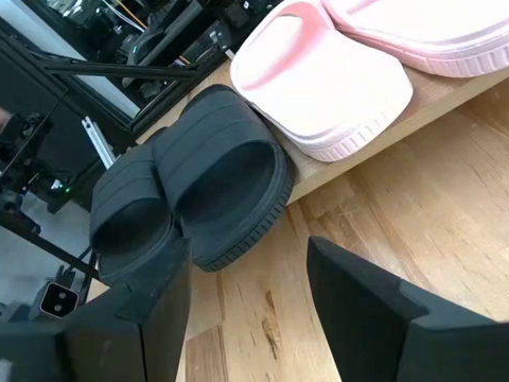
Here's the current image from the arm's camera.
Q1. Looking down the gripper's axis, how far ahead of the tips is the black slides at <215, 191> (centimetres)? Roughly is fine. Tell me briefly.
A1. The black slides at <215, 191>: 13 cm.

Q2. left or right to line up w/ the black slides at <215, 191>? Tell me briefly.
A2. Pretty sure it's left.

